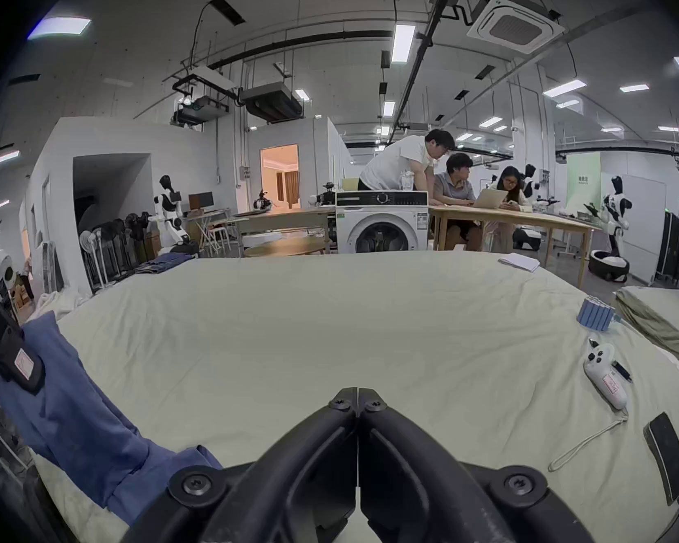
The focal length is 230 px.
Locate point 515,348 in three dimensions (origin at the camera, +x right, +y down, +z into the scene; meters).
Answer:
(0.307, 0.132, 0.314)

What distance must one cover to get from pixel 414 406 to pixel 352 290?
0.390 m

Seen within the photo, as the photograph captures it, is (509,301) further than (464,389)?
Yes

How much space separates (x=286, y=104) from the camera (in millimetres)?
4664

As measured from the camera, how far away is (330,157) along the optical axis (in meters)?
6.057

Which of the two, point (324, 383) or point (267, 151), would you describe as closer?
point (324, 383)

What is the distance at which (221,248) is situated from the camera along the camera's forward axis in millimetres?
4398

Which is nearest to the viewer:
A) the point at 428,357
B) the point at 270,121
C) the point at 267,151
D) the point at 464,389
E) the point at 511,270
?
the point at 464,389

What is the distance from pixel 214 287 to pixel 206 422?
1.787 ft

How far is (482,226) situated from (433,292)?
6.094 ft

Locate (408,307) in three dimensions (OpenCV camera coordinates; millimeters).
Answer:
(154, 80, 498)

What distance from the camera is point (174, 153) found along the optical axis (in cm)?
411.0

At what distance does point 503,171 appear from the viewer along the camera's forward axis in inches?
72.56

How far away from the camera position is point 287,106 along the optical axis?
474.3cm

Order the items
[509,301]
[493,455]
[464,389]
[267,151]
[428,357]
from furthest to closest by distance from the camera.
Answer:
[267,151]
[509,301]
[428,357]
[464,389]
[493,455]

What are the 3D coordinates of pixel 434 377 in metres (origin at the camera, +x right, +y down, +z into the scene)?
(0.135, 0.151, 0.290)

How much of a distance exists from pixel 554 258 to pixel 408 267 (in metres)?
3.981

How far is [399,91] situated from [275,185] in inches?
213.95

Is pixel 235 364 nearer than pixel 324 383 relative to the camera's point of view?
No

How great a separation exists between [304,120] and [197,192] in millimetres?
3357

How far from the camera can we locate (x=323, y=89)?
6.592m

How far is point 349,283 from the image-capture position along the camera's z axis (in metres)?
0.673

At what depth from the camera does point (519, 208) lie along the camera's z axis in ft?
5.767
